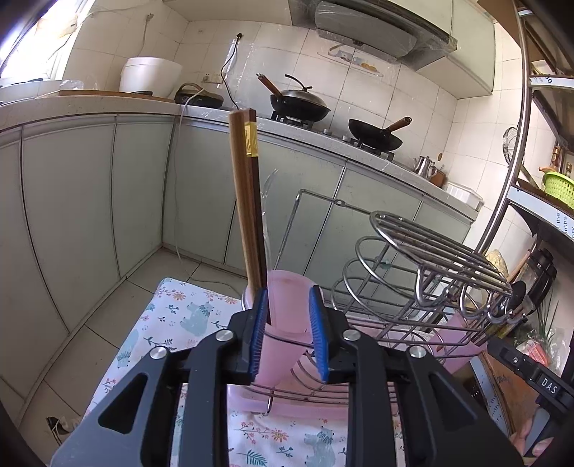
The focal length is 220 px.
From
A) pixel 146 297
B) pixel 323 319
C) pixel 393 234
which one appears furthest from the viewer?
pixel 146 297

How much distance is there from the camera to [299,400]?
0.623 ft

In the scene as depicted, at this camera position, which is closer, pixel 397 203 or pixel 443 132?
pixel 397 203

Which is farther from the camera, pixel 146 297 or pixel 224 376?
pixel 146 297

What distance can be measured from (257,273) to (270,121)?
79.7 cm

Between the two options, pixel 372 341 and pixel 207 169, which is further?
pixel 207 169

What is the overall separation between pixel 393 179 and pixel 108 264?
1209mm

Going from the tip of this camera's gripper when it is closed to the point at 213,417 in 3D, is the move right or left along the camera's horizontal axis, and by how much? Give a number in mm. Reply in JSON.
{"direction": "left", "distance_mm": 19}

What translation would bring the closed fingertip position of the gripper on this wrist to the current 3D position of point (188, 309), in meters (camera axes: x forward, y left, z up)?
(0.160, 0.144, -0.071)

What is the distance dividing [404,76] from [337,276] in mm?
1387

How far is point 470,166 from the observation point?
0.918 m

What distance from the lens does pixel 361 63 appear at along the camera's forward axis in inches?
41.14

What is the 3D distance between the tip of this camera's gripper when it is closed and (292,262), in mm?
928

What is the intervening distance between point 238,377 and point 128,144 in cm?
82.5

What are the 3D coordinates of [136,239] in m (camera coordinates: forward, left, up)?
(0.821, 0.672, -0.009)

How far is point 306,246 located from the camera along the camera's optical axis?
3.310 feet

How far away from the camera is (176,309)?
280 mm

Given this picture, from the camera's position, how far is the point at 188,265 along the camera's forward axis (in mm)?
1080

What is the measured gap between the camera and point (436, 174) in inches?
42.31

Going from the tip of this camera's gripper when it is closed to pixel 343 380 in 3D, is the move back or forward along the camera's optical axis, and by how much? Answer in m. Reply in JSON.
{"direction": "back", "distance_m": 0.066}

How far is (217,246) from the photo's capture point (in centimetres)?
105.4

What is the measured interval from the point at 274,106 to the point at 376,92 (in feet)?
2.341

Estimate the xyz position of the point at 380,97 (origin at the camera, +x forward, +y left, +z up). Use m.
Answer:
(1.138, -0.602, 0.902)

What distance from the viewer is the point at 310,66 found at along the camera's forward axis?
3.604ft

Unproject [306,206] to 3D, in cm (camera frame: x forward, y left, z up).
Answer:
(92.4, -8.2, 13.0)

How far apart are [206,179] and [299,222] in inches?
17.84

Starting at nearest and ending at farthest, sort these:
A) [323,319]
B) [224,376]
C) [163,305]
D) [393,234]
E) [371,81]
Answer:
[224,376] < [323,319] < [393,234] < [163,305] < [371,81]
